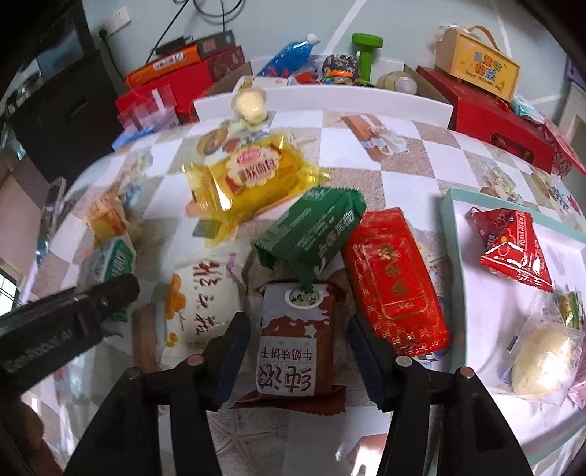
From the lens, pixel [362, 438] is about 9.9cm away.
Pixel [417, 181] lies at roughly 18.9cm from the camera.
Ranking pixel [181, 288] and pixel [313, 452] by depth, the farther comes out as pixel [181, 288].
